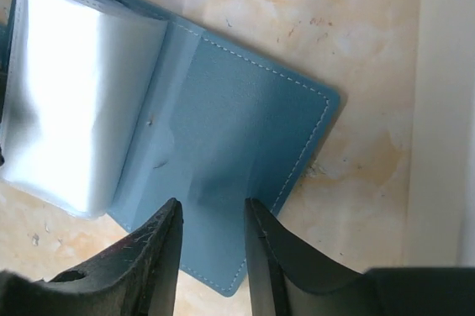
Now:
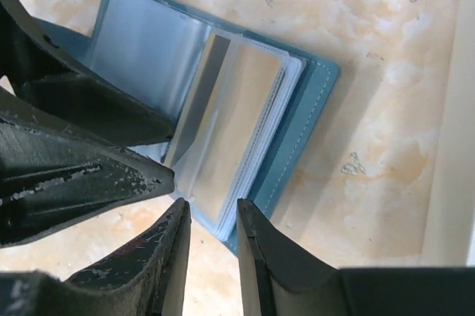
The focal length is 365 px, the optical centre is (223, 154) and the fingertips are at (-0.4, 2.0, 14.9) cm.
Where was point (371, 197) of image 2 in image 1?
[336, 203]
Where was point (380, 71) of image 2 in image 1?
[329, 41]
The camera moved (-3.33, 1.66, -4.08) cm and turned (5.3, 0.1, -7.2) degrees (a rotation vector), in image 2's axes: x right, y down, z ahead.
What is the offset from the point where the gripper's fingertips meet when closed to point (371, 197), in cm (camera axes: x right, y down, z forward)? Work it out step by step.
Match in image 1: (336, 203)
Lens distortion: small
Corrected for the turn = (336, 203) rotated by (-5.3, -0.1, 7.2) degrees = (328, 252)
Disparity in y = 252 - 197 = 55 px
Pixels from centre = 252 - 154 = 98 px
Depth = (focal length * move down - pixels from centre * move ahead) / disparity = (365 * 1.66 - 98 * (-4.08)) / 55 = (605.9 - (-399.84)) / 55 = 1005.74 / 55 = 18.3 cm
Right of the camera = (x - centre x) * depth / focal length = (371 - 223) * 18.3 / 365 = 7.4 cm
Down from the camera = (y - centre y) * depth / focal length = (197 - 154) * 18.3 / 365 = 2.2 cm
From the fingertips = (right, down, depth) - fingertips = (7.4, 2.2, 18.3) - (-0.4, 2.0, 14.9) = (7.8, 0.2, 3.4) cm
Would the fingertips close on that exact spot? no
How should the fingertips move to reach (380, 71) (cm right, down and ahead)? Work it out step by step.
Match in image 1: (329, 41)
Lens distortion: small
Corrected for the turn = (329, 41) rotated by (-5.3, -0.1, 7.2) degrees = (337, 91)
Disparity in x = 337 - 380 = -43 px
Pixels from centre = 337 - 223 = 114 px
Depth = (focal length * move right - pixels from centre * move ahead) / disparity = (365 * (-3.33) - 114 * (-4.08)) / (-43) = (-1215.45 - (-465.12)) / (-43) = -750.33 / (-43) = 17.4 cm
Right of the camera = (x - centre x) * depth / focal length = (380 - 223) * 17.4 / 365 = 7.5 cm
Down from the camera = (y - centre y) * depth / focal length = (71 - 154) * 17.4 / 365 = -4.0 cm
From the fingertips = (right, down, depth) - fingertips = (7.5, -4.0, 17.4) - (-0.4, 2.0, 14.9) = (7.9, -6.0, 2.5) cm
Would the fingertips close on that exact spot? no
